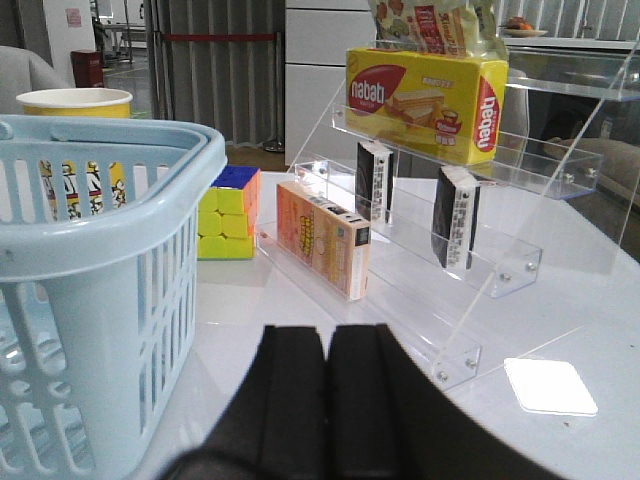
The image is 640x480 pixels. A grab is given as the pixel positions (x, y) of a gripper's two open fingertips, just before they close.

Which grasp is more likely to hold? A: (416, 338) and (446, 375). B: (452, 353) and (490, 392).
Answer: B

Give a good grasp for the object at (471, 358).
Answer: [[455, 363], [490, 379]]

